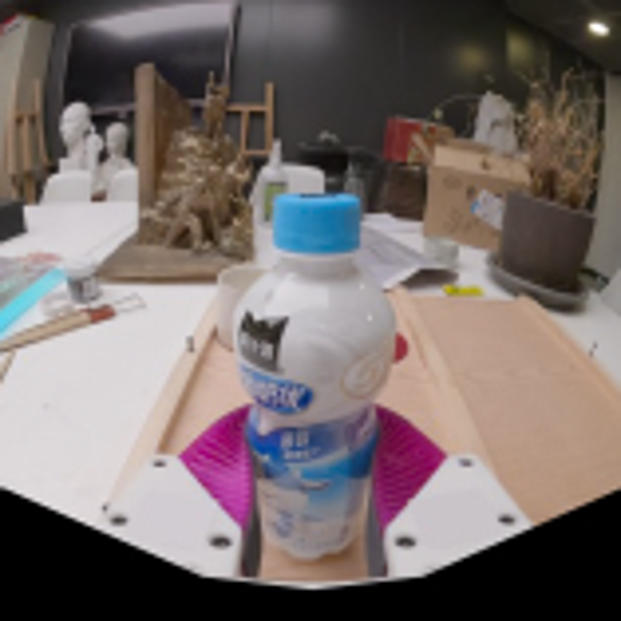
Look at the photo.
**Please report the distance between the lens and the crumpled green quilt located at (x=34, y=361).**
I don't see the crumpled green quilt anywhere in the frame.

**depth of the white table located at (x=108, y=389)**
12.3 in

